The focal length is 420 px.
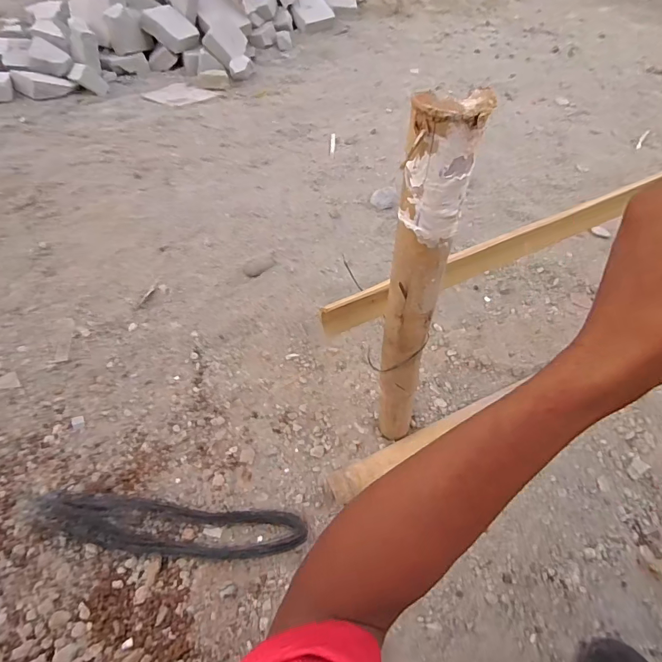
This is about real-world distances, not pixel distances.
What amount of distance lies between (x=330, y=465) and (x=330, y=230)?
62.9cm

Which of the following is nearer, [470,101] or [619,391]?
[619,391]

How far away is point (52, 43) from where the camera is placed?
1918 millimetres

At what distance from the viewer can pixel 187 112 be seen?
177.7cm

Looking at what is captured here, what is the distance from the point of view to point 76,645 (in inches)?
23.27

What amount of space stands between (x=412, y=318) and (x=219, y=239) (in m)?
0.729

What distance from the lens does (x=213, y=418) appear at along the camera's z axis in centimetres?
79.8

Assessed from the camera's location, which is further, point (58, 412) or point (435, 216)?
point (58, 412)

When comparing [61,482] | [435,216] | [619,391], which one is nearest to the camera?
[619,391]

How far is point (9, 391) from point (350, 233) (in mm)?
849

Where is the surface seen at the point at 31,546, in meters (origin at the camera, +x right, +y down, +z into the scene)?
(-0.483, 0.348, 0.671)

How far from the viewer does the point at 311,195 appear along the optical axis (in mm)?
1229

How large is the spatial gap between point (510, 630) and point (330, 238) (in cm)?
86.5

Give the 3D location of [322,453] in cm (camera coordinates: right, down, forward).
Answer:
(-1.5, 21.8, 74.1)

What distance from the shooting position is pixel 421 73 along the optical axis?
6.495ft

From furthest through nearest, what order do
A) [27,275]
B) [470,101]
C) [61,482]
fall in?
[27,275]
[61,482]
[470,101]

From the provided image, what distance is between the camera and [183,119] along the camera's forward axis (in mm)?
1722

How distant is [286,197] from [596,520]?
1.041 meters

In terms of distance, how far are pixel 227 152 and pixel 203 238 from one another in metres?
0.545

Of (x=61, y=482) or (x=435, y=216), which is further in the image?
(x=61, y=482)

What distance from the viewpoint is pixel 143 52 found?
209.9 cm

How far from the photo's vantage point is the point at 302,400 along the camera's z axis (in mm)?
801

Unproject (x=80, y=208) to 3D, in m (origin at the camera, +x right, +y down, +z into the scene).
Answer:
(-0.717, -0.350, 1.189)
